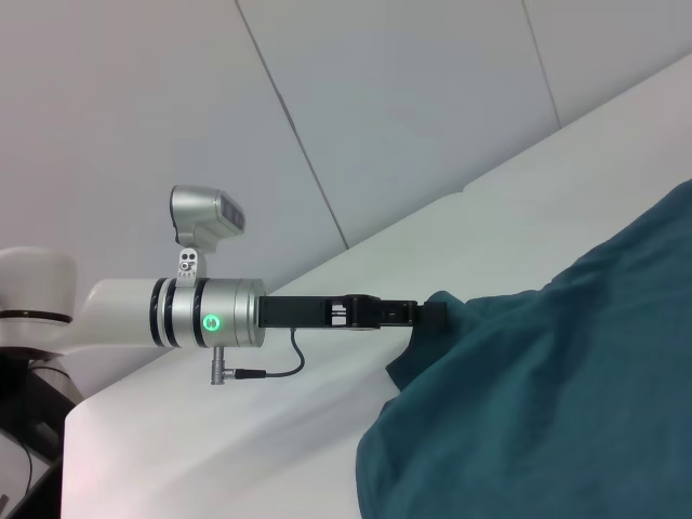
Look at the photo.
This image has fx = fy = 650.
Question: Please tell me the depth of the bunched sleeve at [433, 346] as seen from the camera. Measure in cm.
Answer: approx. 57.8 cm

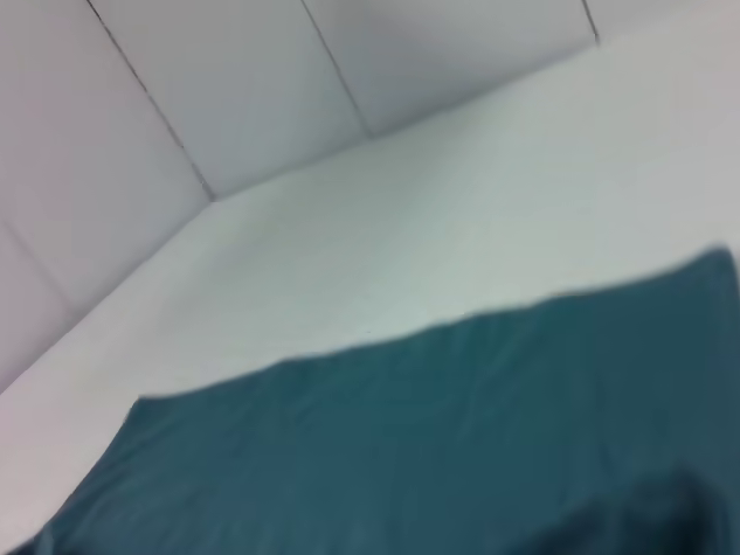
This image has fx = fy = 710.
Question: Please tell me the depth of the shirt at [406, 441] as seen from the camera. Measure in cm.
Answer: approx. 44.0 cm

